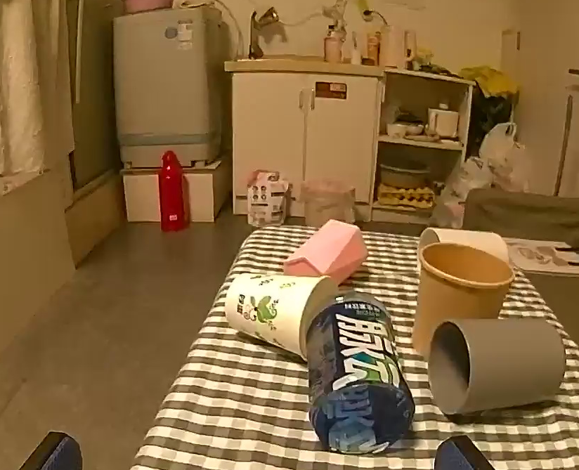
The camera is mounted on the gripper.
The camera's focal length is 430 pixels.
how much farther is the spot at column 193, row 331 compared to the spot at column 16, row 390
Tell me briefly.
About 12.4 inches.
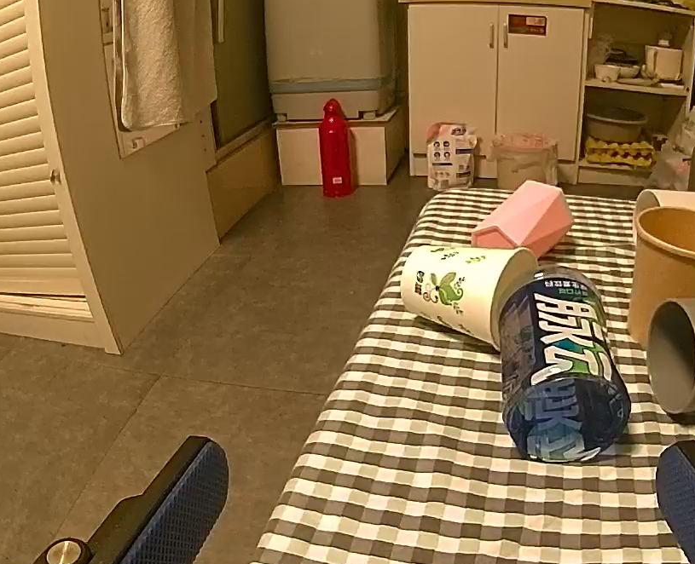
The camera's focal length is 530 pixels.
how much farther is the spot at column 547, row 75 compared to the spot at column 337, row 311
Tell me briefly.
About 19.1 inches.
